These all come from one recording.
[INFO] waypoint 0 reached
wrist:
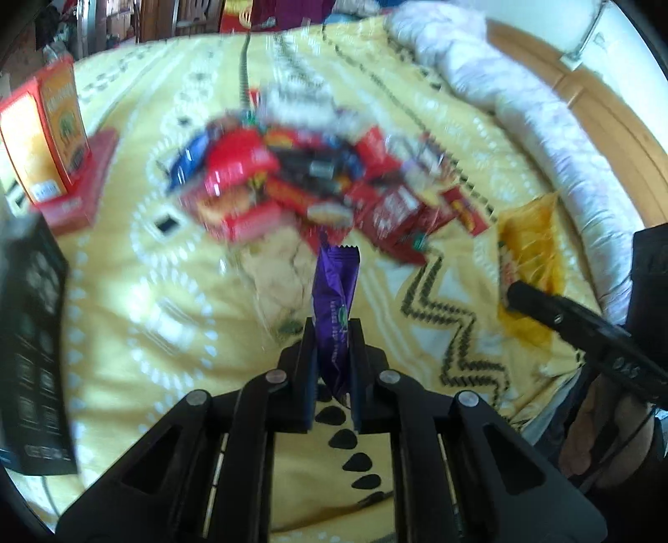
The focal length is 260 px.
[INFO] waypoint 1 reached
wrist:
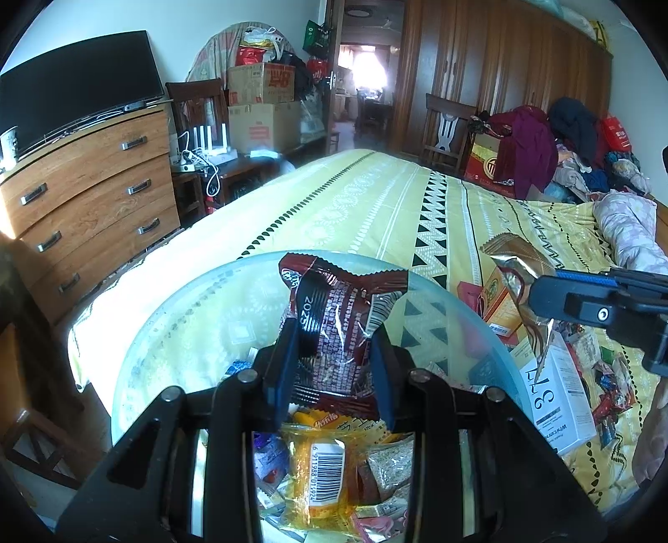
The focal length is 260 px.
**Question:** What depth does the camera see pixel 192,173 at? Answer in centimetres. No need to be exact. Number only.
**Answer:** 104

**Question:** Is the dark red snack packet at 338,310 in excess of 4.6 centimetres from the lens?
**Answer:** yep

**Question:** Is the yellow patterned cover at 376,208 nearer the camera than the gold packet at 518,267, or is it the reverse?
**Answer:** gold packet

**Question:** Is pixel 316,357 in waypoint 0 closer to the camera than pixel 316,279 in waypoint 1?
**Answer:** yep

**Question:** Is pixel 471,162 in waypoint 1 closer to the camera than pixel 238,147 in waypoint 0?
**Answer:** nope

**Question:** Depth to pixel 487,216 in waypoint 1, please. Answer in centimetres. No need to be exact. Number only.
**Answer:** 80

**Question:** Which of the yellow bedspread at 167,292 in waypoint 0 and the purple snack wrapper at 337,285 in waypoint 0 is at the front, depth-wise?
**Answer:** purple snack wrapper

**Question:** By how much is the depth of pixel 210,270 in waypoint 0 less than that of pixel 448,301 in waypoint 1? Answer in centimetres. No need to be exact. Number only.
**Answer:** 8

